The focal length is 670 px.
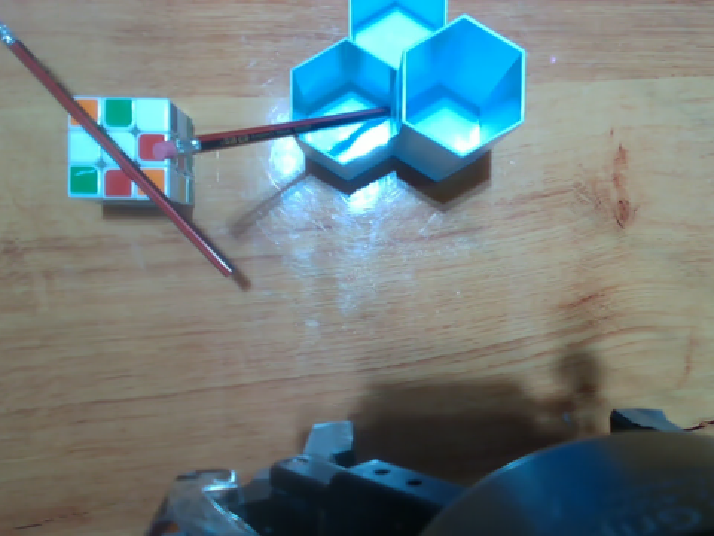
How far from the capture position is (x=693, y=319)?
1.391 feet

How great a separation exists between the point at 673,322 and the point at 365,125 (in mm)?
229

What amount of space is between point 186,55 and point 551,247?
0.258m

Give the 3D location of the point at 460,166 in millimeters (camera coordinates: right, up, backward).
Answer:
(56, 56, -367)

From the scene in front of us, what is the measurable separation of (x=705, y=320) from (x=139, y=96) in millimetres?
383

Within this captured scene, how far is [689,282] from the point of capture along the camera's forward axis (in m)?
0.424

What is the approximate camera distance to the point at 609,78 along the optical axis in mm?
422

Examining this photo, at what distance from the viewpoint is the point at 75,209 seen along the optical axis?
0.427m

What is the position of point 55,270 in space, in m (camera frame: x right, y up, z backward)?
(-0.190, -0.001, -0.428)

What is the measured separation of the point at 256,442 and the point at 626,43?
34.2 cm

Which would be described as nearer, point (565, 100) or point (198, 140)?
point (198, 140)

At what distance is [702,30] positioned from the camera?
420 millimetres

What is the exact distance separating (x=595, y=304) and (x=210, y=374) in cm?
24.8

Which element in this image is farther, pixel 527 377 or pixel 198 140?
pixel 527 377

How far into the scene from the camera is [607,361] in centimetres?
42.5

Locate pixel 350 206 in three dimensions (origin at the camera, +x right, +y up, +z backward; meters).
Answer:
(-0.004, 0.039, -0.425)

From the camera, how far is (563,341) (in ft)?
1.395

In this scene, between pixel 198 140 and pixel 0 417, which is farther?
pixel 0 417

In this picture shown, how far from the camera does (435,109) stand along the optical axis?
41.9cm

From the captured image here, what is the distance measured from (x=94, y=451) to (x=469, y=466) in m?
0.239

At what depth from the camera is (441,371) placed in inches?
16.79
